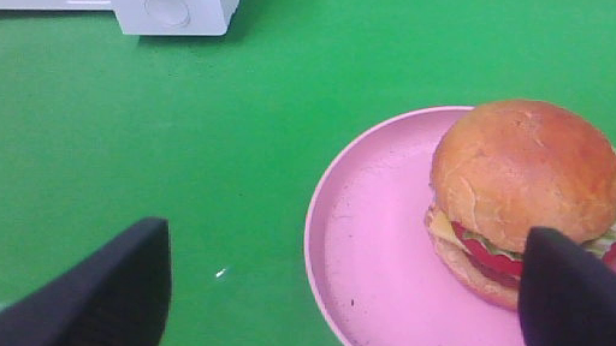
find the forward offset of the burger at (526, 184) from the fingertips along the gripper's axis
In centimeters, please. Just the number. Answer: 18.1
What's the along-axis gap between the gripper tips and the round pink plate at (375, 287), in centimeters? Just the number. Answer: 21.0
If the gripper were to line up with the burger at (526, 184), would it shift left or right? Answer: right
